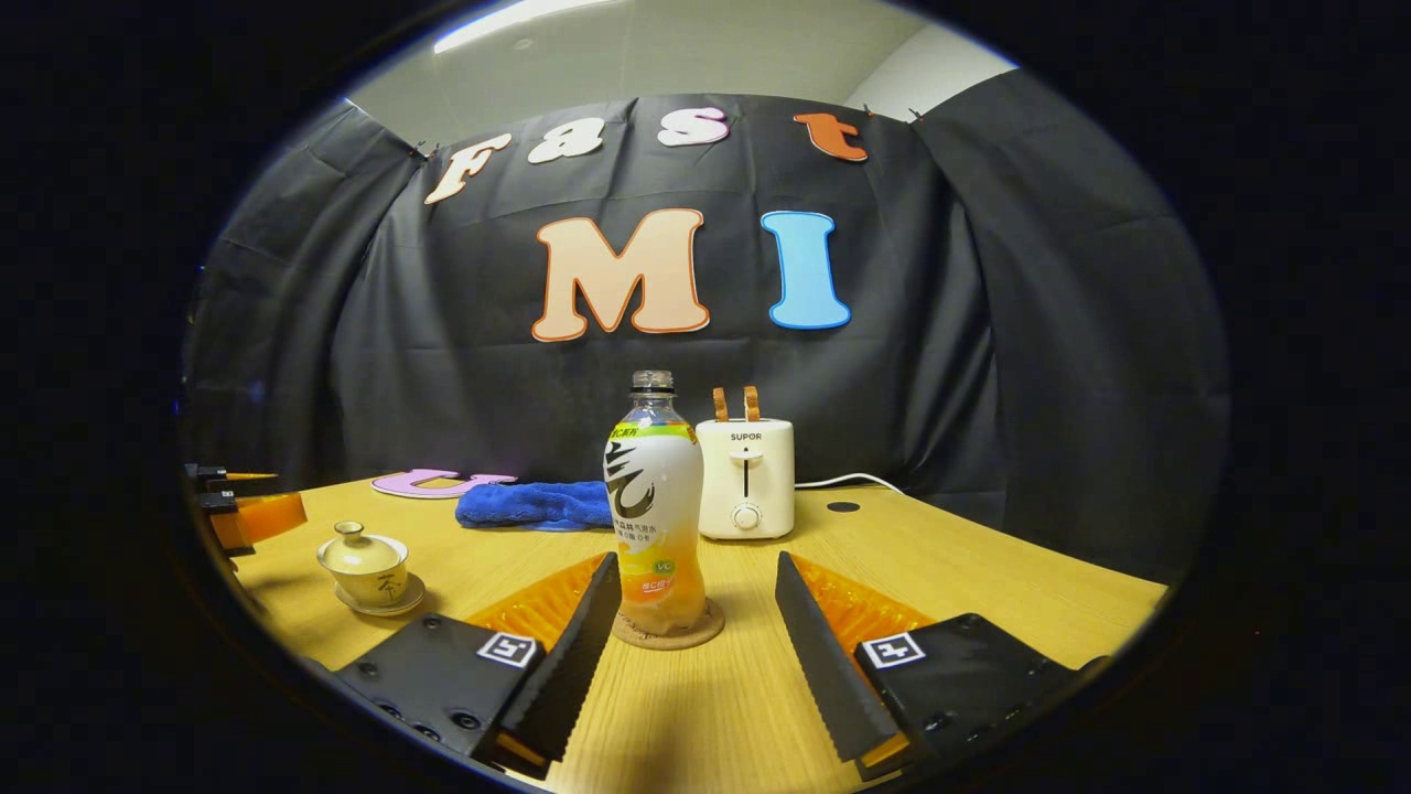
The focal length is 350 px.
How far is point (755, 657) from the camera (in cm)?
19.4
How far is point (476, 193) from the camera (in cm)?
77.1
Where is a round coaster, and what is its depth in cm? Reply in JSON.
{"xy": [708, 626], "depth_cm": 23.0}
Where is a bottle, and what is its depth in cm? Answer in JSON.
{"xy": [654, 467], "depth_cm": 19.6}
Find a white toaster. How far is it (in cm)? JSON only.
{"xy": [746, 448], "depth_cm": 44.4}
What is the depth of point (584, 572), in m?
0.127
